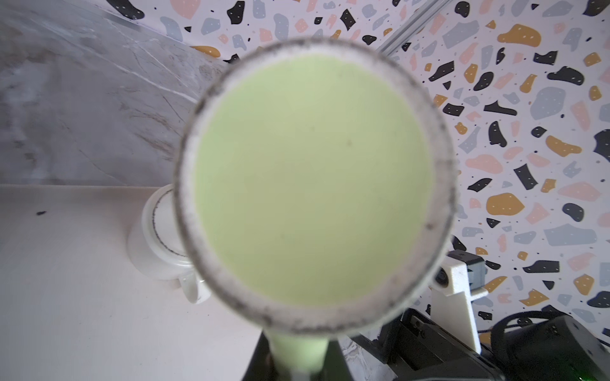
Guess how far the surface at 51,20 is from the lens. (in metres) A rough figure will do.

0.26

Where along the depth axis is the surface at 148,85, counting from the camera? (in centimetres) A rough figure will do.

31

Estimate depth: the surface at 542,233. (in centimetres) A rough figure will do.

48

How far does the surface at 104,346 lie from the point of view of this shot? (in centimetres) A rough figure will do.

19

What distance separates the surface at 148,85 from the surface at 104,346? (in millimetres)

308

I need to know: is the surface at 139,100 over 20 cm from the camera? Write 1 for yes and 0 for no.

1

